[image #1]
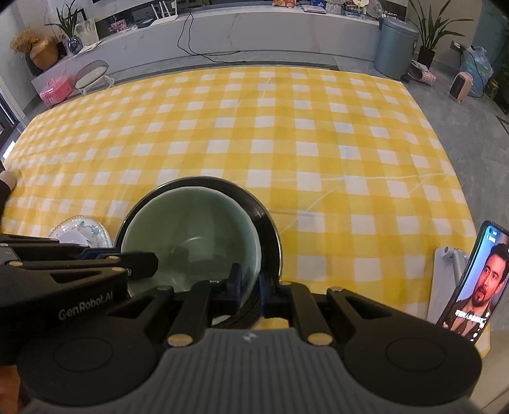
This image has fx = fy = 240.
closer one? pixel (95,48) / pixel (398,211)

Pixel (398,211).

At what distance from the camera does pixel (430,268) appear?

21.4 cm.

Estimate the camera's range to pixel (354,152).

30.2 cm.

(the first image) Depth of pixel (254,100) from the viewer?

37.1 cm.

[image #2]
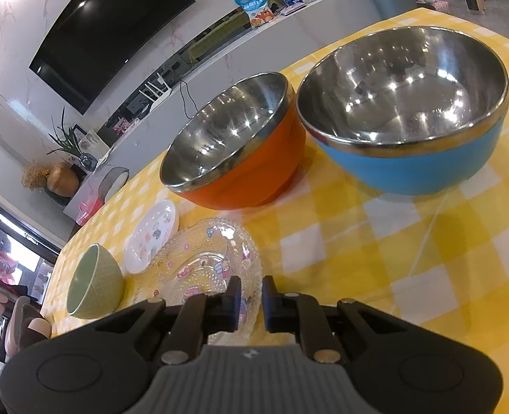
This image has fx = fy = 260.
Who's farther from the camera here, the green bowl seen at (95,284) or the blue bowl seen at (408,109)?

The green bowl.

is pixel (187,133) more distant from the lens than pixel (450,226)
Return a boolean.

True

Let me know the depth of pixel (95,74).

136.1 cm.

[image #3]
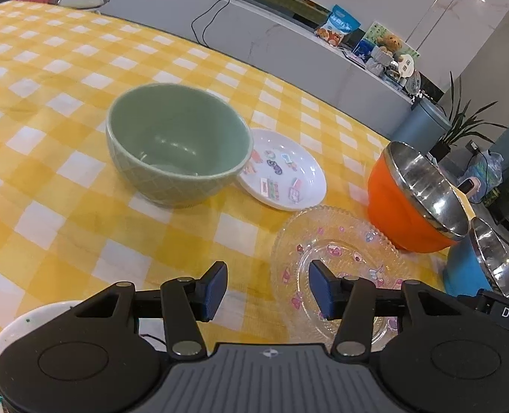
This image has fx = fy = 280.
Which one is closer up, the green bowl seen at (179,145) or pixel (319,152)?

The green bowl seen at (179,145).

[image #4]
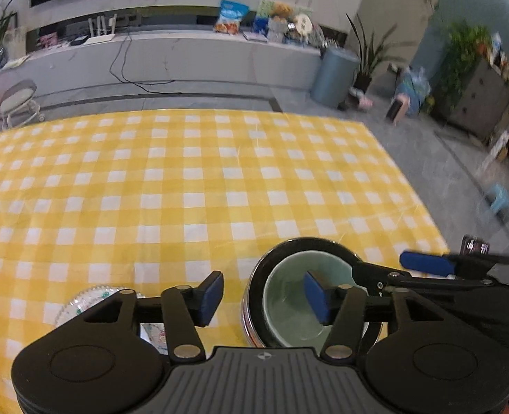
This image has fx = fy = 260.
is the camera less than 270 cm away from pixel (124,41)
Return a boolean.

True

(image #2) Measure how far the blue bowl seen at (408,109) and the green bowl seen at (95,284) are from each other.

31.1 cm.

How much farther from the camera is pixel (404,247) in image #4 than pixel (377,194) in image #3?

12.5 cm.

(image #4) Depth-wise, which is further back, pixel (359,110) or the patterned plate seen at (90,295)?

Pixel (359,110).

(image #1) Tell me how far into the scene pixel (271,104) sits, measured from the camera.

36.3 cm.

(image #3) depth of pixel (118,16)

122.7 cm.

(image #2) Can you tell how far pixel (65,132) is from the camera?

166.6 cm.

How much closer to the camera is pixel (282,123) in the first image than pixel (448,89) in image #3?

112.4 cm.

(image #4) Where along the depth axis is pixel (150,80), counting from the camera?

139.2 cm.

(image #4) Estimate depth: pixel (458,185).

133.3 cm.

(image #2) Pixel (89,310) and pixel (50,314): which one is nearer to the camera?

Pixel (89,310).

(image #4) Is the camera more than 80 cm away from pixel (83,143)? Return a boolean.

False

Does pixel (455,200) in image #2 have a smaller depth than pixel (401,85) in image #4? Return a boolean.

True

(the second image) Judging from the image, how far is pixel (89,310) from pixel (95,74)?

178.5 cm.

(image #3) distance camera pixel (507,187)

176.1 cm.

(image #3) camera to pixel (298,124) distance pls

33.4 cm.

